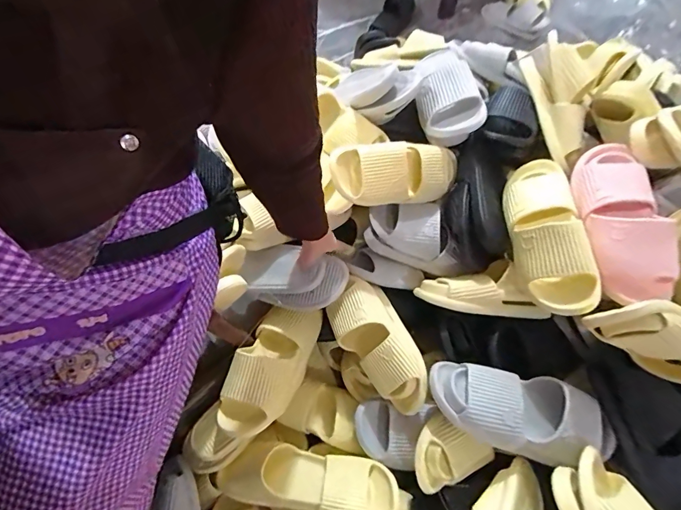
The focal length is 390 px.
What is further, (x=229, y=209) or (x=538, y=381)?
(x=538, y=381)

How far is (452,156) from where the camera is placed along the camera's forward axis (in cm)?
77.6

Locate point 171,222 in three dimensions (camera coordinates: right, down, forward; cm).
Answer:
(-16.3, -3.2, 36.7)

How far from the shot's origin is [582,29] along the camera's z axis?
1.685 metres

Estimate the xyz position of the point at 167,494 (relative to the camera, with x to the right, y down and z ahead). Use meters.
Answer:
(-0.298, 0.409, 0.666)

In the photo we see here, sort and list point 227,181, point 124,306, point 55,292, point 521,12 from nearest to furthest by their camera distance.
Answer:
point 55,292
point 124,306
point 227,181
point 521,12

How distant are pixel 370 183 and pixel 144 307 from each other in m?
0.424

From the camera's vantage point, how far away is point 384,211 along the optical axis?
29.65 inches

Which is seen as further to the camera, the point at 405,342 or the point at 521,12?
the point at 521,12

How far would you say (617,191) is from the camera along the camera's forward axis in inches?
26.28

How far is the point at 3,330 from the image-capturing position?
0.304 meters

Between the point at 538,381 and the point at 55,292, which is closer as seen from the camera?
the point at 55,292

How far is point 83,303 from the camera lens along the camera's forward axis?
0.327 m

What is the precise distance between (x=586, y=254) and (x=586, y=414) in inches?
9.87

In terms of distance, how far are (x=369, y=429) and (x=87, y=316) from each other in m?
0.542

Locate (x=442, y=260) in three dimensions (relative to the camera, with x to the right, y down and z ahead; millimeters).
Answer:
(195, 11, 770)

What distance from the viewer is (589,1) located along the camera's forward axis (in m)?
1.805

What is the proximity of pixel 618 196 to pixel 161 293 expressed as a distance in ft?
2.322

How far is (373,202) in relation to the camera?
70.2 centimetres

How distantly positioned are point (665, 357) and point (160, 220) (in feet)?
2.338

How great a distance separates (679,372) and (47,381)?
81.9 centimetres

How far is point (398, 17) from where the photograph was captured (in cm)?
166.3

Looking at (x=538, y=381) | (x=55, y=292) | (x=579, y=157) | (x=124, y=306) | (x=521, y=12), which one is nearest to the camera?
(x=55, y=292)
